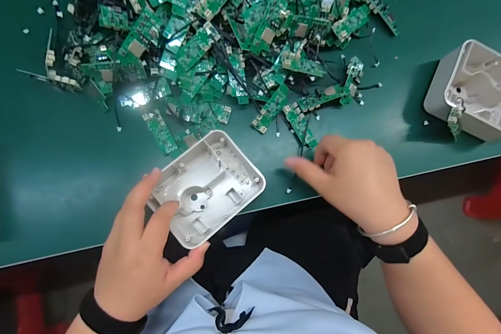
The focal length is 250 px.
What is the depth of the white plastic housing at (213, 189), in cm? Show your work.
Opposite edges: (170, 232), (251, 162)
Actual span: about 13.9 cm
Apparent span = sqrt((251 - 170)^2 + (232 - 162)^2) = 107 px
Depth = focal length * actual span / apparent span = 250 * 13.9 / 107 = 32.5 cm
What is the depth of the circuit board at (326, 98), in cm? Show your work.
Opposite edges: (296, 102), (356, 90)
Actual span: about 8.5 cm
Apparent span = sqrt((356 - 296)^2 + (102 - 90)^2) = 61 px
Depth = focal length * actual span / apparent span = 250 * 8.5 / 61 = 34.8 cm
